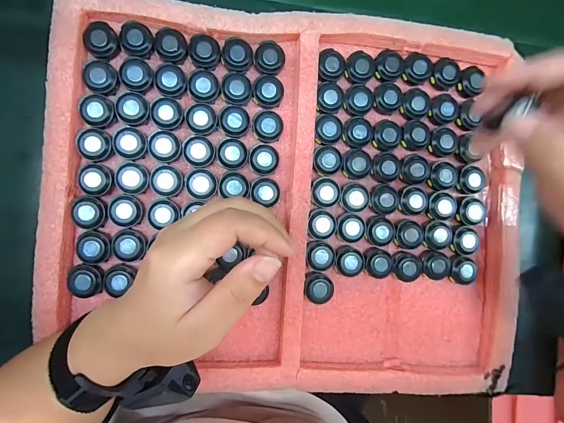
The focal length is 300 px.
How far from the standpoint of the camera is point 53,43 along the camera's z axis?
0.245 meters

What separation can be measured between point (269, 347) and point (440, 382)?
6.98 inches

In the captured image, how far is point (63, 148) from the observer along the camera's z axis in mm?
249

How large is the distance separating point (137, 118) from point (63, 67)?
72 mm

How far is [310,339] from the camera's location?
30.7 cm

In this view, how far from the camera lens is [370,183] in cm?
30.9

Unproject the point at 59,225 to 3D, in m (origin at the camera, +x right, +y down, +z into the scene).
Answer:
(-0.195, 0.012, 0.252)

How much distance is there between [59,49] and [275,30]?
192 mm

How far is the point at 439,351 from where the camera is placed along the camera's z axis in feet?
1.076

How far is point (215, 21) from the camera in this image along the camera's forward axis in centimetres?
26.5

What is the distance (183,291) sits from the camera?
0.491 feet

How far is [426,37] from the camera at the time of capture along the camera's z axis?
0.300 metres

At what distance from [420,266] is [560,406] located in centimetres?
24.7

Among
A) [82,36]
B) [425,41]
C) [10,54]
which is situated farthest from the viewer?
[10,54]

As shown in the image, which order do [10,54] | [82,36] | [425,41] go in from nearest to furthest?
[82,36] → [425,41] → [10,54]

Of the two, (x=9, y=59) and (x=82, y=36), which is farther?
(x=9, y=59)

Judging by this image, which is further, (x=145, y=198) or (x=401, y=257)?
(x=401, y=257)

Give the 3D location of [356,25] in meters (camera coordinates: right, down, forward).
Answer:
(0.071, -0.180, 0.288)

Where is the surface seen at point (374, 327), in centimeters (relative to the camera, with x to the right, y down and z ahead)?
(9.5, 12.0, 31.7)

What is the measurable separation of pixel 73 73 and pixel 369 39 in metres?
0.278

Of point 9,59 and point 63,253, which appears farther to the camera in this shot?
point 9,59

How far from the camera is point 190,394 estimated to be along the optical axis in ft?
0.724

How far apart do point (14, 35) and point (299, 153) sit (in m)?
0.415
